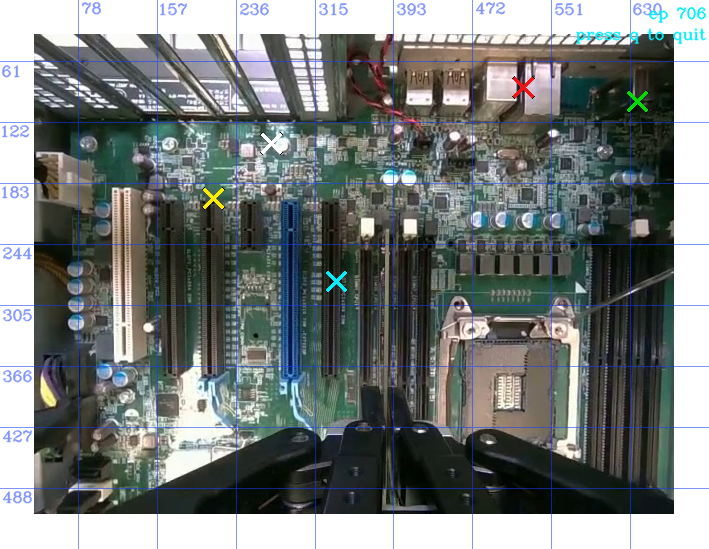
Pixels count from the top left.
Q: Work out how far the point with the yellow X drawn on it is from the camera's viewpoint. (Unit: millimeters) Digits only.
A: 206
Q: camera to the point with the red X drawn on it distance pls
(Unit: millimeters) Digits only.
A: 178
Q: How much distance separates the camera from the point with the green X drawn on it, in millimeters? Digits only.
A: 186
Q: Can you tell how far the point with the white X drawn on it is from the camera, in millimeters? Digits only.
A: 205
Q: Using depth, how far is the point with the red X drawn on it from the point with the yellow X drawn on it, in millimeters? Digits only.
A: 160
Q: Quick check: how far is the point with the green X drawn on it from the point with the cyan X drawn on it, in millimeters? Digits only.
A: 169
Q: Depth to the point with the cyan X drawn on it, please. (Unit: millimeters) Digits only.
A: 203
